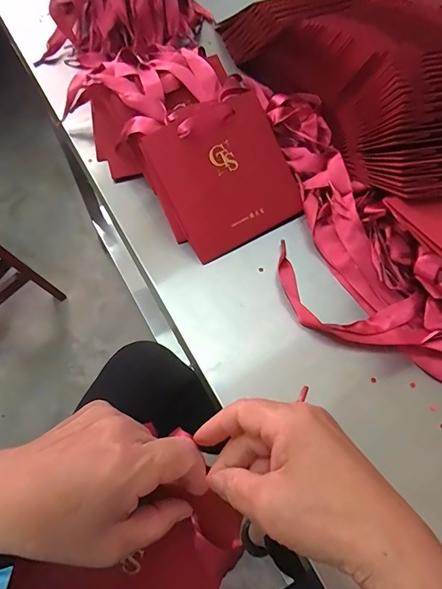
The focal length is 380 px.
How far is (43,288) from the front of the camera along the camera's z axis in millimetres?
1212

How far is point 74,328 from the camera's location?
4.352 feet

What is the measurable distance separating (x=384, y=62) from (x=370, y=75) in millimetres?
21

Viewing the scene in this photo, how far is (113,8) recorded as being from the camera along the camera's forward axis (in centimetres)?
53.6

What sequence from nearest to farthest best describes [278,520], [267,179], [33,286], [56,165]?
[278,520], [267,179], [33,286], [56,165]

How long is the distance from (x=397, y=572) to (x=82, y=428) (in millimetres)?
170

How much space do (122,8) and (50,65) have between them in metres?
0.138

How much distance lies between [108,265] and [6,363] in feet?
1.495

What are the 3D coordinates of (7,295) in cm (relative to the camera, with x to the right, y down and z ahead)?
(-62.6, 0.4, 112.6)

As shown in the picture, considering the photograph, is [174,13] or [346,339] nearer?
[346,339]

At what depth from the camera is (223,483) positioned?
0.237 metres

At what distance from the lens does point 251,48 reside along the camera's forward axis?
1.766 feet

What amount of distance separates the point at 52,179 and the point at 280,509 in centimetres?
168.1

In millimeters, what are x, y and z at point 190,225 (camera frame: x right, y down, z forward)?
(-32, -74, 413)

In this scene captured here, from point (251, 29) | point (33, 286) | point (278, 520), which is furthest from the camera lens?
point (33, 286)

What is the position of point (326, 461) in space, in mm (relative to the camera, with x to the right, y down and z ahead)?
(55, 86, 199)

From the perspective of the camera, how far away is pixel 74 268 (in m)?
1.338

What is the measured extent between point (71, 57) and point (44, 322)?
0.898 meters

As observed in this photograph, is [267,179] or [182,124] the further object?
[267,179]

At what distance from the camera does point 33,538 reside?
19.0 cm

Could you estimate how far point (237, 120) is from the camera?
1.341ft

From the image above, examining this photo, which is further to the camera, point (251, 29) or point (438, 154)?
point (251, 29)

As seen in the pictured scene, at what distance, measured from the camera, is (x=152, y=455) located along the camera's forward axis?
0.204 meters
